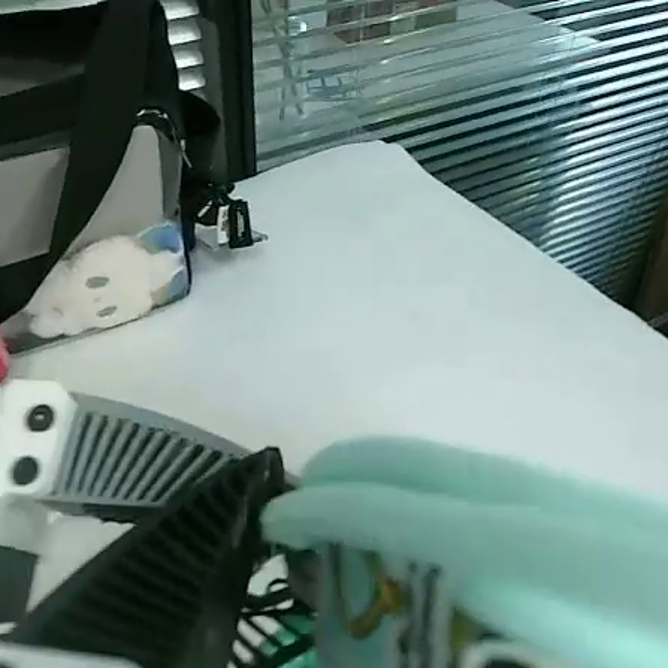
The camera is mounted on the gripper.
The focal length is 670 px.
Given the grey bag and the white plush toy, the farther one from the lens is the white plush toy.
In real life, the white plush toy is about 4.9 inches long.
